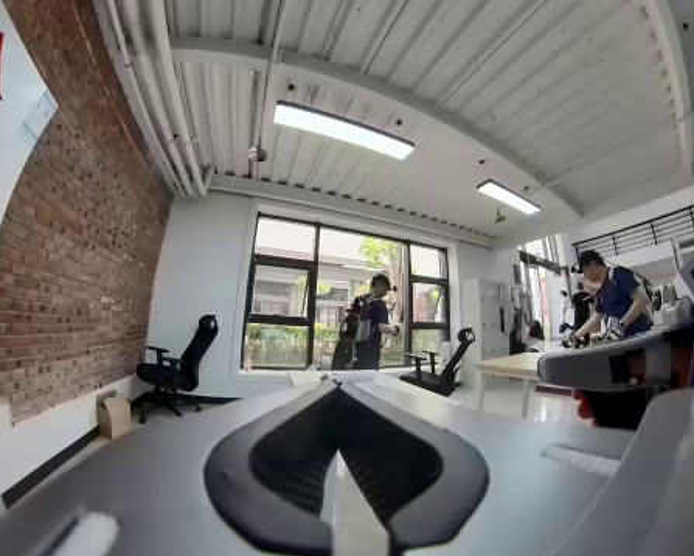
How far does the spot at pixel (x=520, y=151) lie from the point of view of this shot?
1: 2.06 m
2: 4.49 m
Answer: 1
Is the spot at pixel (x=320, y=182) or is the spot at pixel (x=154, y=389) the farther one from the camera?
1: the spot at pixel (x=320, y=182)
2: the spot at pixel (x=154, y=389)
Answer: 1
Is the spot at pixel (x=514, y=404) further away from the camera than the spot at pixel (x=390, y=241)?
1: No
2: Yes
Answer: 1
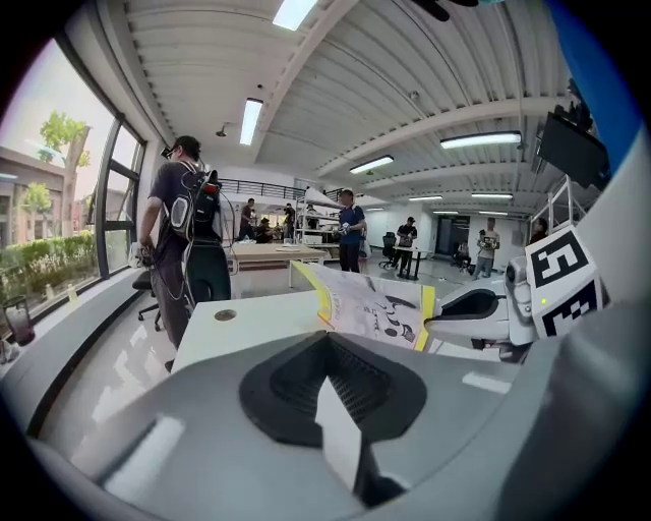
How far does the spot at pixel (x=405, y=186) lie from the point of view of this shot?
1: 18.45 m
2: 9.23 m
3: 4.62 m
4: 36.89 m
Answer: 3
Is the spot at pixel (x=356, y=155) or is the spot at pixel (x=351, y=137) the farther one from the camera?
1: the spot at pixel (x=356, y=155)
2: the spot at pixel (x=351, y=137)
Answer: 1
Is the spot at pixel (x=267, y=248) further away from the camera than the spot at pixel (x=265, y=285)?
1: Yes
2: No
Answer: 2
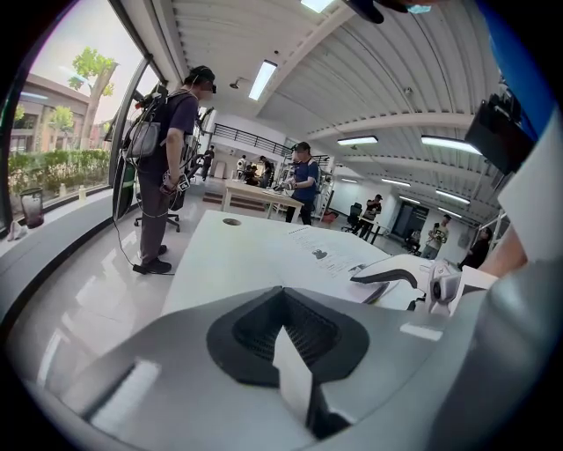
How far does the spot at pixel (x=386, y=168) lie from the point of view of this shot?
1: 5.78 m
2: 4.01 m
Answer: 2
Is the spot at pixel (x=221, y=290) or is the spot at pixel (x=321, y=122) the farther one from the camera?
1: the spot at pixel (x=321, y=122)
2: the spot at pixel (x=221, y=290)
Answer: 1
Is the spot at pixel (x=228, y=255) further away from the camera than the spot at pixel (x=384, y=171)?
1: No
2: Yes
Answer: 1
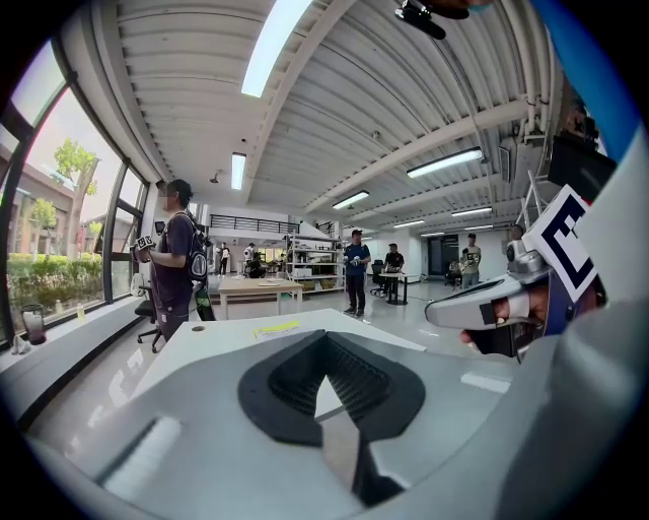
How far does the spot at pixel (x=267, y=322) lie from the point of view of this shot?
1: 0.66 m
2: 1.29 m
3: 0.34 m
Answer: 1
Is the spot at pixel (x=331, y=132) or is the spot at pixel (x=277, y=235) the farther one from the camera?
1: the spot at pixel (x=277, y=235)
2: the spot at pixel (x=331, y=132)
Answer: 1
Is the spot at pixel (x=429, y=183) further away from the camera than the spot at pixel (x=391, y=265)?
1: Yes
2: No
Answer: 2
